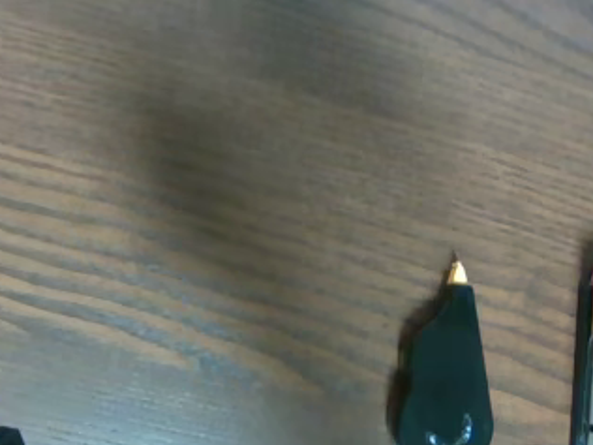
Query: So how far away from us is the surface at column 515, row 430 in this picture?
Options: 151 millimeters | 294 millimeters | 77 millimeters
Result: 294 millimeters
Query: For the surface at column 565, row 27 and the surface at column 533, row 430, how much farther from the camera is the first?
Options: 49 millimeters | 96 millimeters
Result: 49 millimeters
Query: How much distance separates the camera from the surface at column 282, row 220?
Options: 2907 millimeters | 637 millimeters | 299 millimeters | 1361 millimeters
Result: 299 millimeters
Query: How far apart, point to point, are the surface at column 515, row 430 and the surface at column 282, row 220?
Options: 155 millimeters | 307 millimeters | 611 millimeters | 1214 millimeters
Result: 155 millimeters
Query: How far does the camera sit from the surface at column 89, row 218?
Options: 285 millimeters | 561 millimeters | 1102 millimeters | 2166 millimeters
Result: 285 millimeters
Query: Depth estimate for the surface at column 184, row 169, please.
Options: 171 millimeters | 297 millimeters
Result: 297 millimeters
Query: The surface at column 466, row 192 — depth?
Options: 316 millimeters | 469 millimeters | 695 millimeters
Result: 316 millimeters
